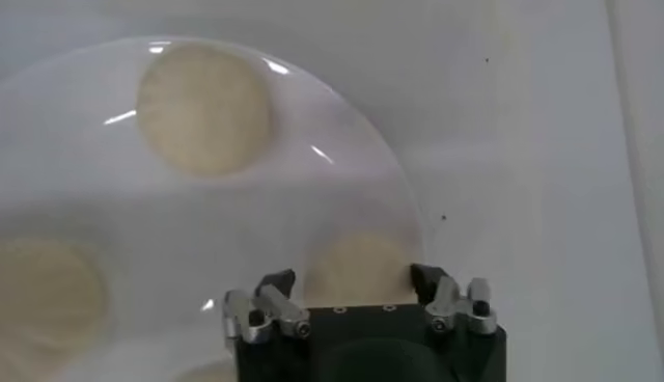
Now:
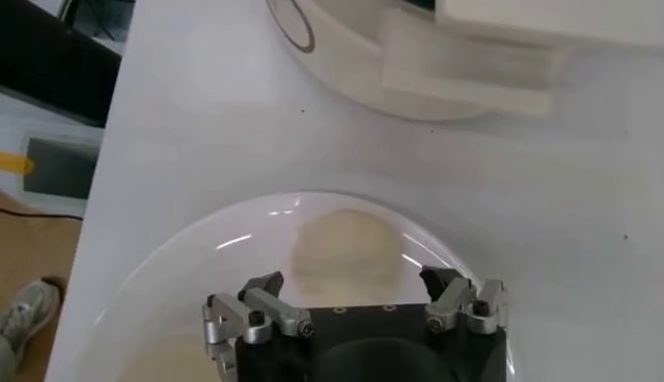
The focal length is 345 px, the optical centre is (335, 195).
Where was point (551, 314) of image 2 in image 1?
[434, 139]
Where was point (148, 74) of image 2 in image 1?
out of view
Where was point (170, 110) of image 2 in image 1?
out of view
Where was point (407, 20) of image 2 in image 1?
out of view
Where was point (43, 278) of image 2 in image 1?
out of view
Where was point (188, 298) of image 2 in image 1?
[21, 189]
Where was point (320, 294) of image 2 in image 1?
[192, 158]
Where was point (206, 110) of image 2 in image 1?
out of view
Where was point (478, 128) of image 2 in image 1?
out of view
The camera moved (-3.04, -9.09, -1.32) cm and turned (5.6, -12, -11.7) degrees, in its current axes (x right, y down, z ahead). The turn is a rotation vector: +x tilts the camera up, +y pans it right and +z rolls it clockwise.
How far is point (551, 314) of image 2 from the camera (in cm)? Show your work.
Match in image 1: (434, 139)
Lens distortion: small
Without the rotation = (434, 139) rotated by (-5.6, 12, 11.7) degrees = (524, 200)
Shift in y = 200 - 314 = -114 px
Pixels from centre = 200 - 195 = 5 px
Depth = (focal length × move down - pixels from centre × move ahead) / shift = (345 × (-9.09) - 5 × (-1.32)) / (-114) = (-3136.05 - (-6.6)) / (-114) = -3129.45 / (-114) = 27.5 cm
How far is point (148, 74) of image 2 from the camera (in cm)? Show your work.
Match in image 1: out of view, so can't triangulate
Depth ≈ 28.8 cm
